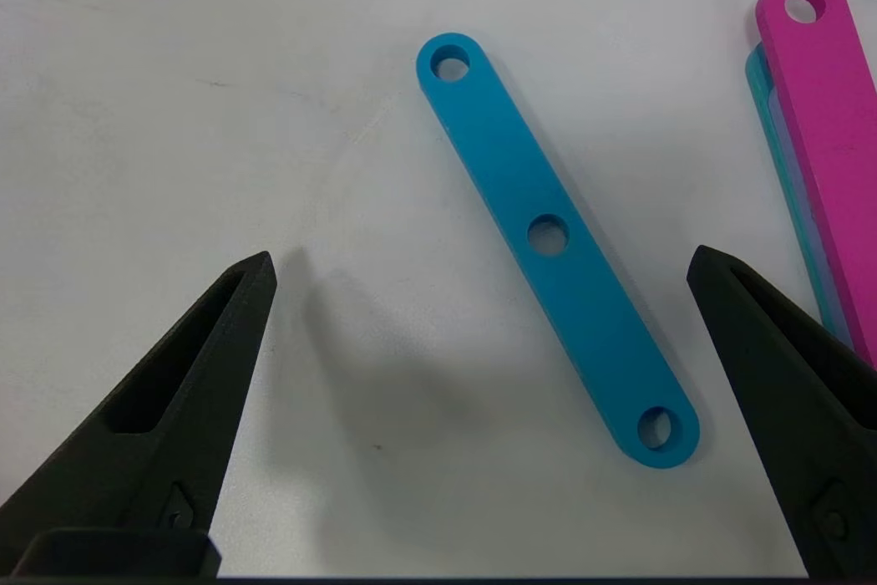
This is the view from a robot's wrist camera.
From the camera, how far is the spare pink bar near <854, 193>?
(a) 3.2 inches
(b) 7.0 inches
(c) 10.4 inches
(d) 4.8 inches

d

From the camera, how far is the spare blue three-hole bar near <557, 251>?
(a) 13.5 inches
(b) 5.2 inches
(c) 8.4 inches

b

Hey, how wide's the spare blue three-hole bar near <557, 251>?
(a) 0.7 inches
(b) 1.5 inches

a

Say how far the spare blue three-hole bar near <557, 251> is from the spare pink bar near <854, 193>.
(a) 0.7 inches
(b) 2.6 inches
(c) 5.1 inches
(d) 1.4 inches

b

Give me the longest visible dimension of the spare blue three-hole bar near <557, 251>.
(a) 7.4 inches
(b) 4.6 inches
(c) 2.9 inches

b

